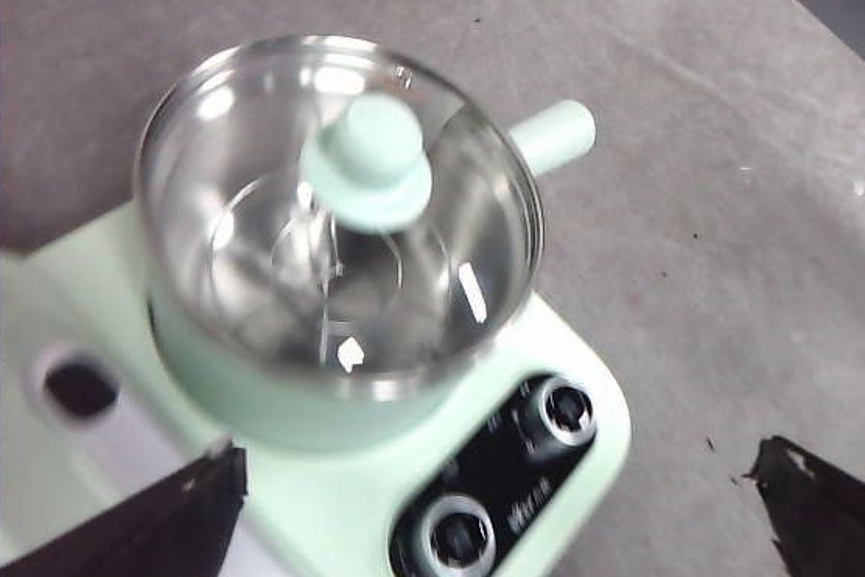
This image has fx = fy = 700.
<question>Compared with the jaws, is the lid knob at (369, 160) on the left or the right?</question>
<answer>Left</answer>
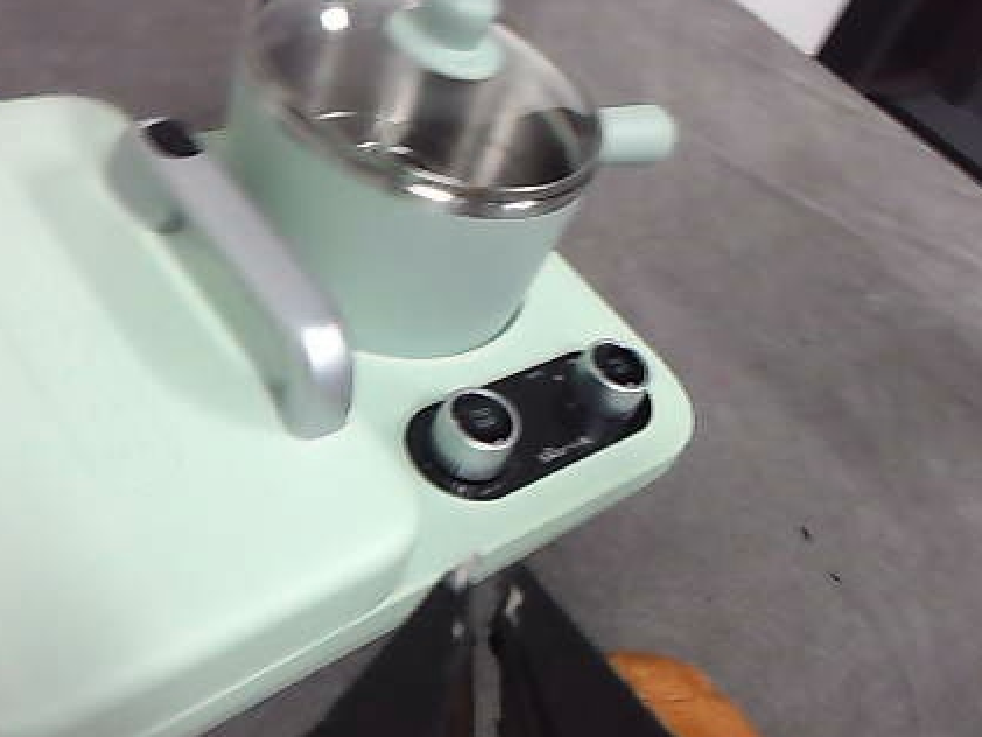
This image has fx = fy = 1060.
<question>Compared with the jaws, is the potato on the left or the right?</question>
<answer>Right</answer>
